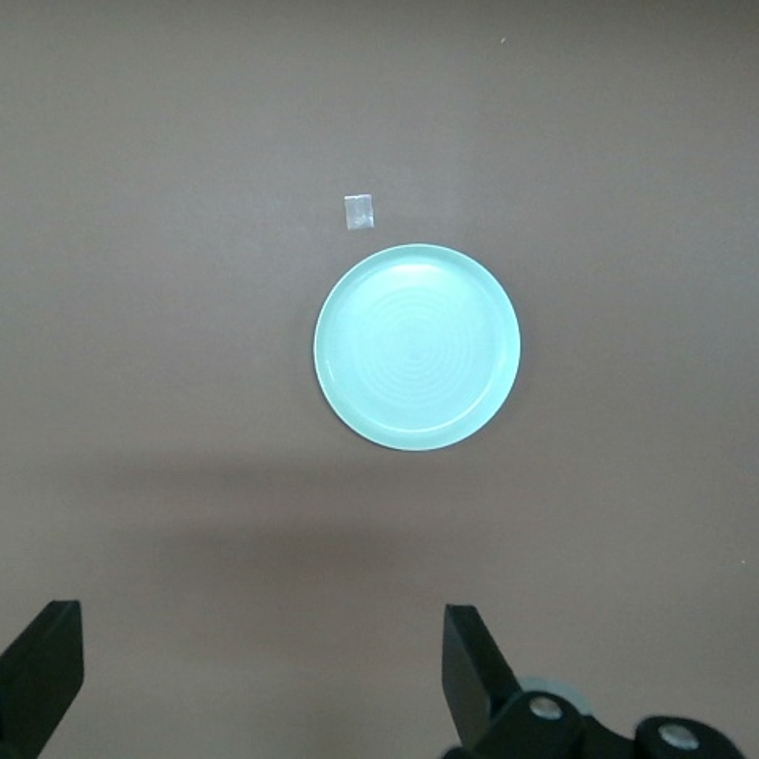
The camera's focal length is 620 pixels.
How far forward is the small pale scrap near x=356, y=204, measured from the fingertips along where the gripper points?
401 mm
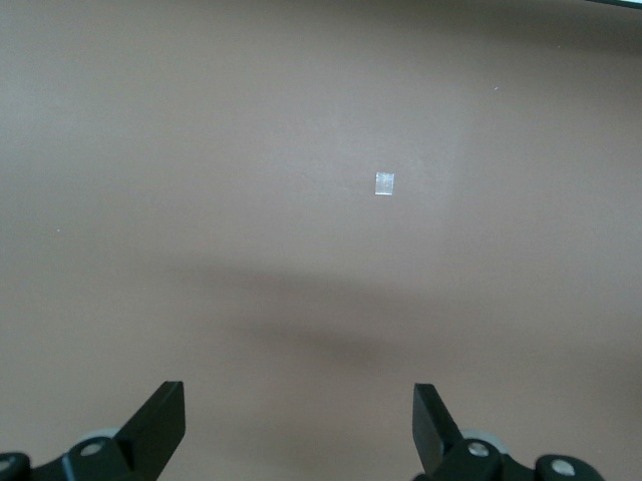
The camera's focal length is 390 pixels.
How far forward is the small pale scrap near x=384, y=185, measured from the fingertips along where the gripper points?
382 mm
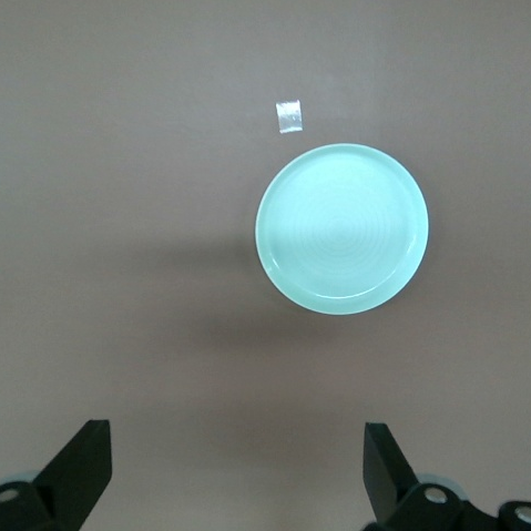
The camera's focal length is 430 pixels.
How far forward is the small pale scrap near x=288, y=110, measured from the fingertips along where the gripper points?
299 mm
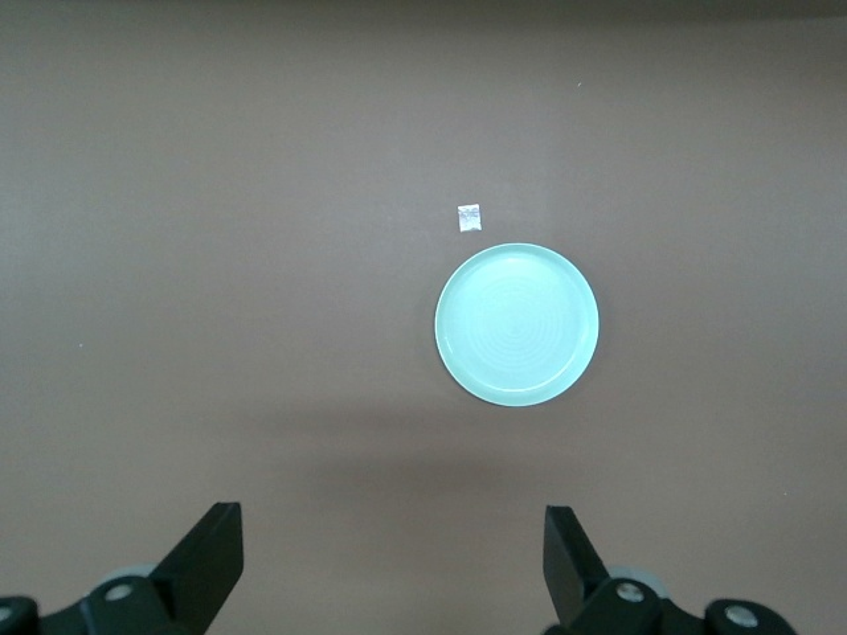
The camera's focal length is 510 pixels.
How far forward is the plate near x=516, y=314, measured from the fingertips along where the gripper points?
429 mm
